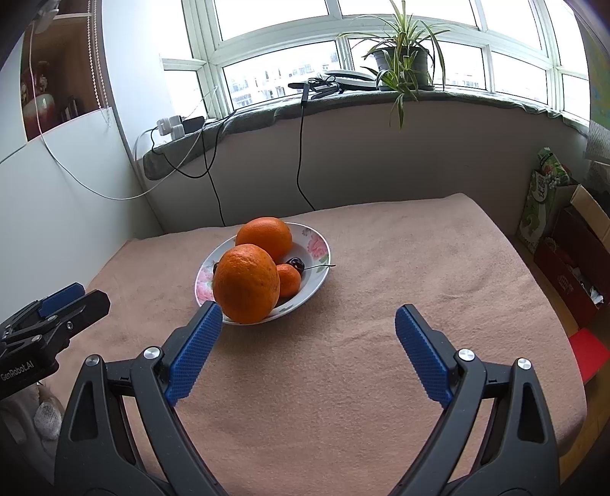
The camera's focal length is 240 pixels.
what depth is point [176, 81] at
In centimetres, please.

about 78.1 centimetres

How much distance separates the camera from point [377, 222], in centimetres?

about 36.0 centimetres

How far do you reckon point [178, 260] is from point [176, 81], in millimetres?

about 945 millimetres

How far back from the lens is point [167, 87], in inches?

about 25.3 inches

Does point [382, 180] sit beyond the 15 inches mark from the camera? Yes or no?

yes

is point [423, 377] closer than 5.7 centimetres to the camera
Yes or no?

no

